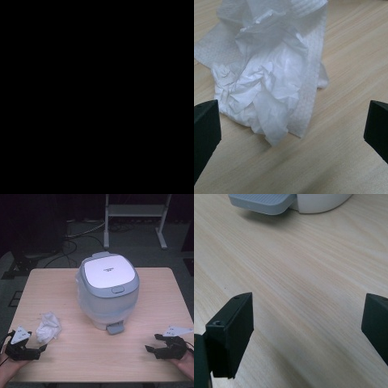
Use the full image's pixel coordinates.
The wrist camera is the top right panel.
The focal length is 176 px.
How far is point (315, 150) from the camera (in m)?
0.136
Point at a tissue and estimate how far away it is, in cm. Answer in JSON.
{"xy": [268, 69], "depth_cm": 13.8}
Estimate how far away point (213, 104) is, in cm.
8.6
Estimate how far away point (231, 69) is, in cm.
17.2
